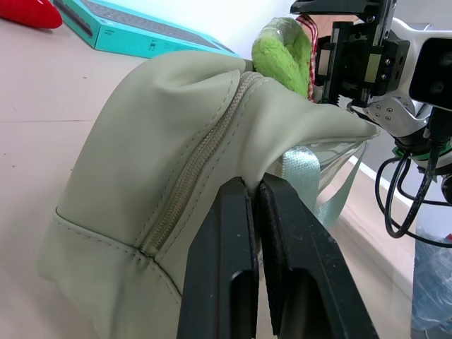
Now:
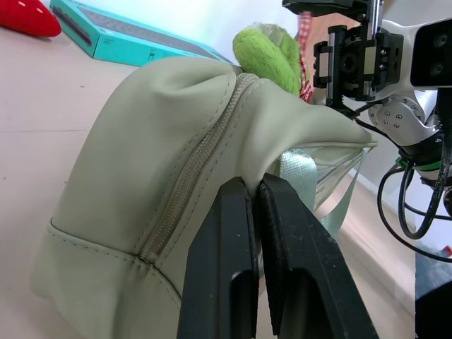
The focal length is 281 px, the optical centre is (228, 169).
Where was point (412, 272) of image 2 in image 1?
[411, 257]
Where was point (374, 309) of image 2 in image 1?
[372, 292]
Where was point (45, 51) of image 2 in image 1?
[47, 42]
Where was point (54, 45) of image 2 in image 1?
[55, 37]
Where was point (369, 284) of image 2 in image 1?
[367, 268]
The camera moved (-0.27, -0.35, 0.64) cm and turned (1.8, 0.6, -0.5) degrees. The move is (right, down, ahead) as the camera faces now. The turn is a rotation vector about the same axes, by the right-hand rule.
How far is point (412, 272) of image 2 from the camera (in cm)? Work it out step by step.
Same point in image 1: (411, 257)
Lens distortion: small
Without the rotation = (411, 257) rotated by (-1.8, -0.6, 0.5) degrees = (408, 268)
Shift in x = 408 − 412 = -4 px, too small to triangulate
Depth ≈ 43.4 cm
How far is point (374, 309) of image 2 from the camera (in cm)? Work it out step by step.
Same point in image 1: (372, 292)
Lens distortion: small
Without the rotation = (372, 292) rotated by (-1.8, -0.6, 0.5) degrees = (369, 303)
Shift in y = 303 − 309 = -6 px, too small to triangulate
Depth ≈ 30.6 cm
